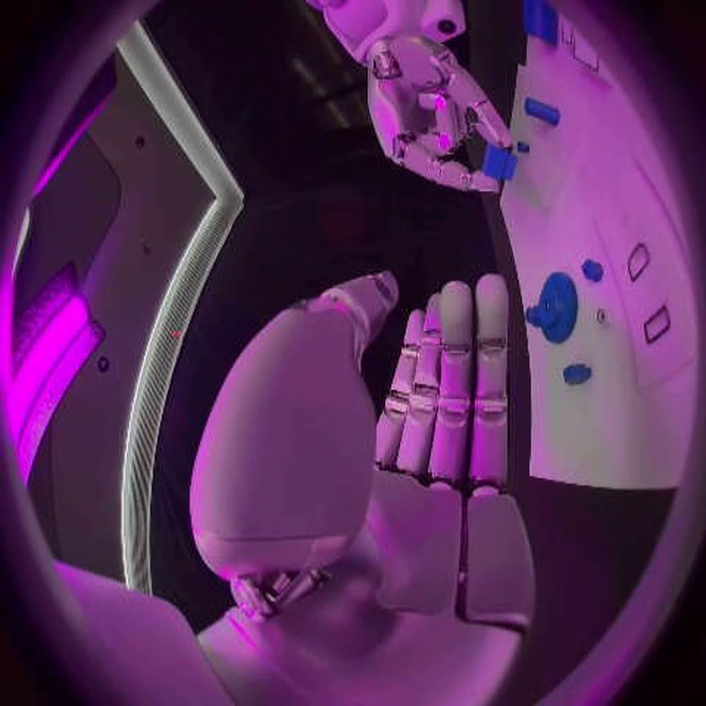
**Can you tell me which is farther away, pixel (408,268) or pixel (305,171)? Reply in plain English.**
Pixel (305,171), it's more distant.

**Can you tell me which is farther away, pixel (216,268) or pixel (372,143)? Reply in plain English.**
Pixel (216,268), it's more distant.

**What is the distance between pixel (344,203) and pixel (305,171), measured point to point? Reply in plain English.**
Close to 61.7 cm.

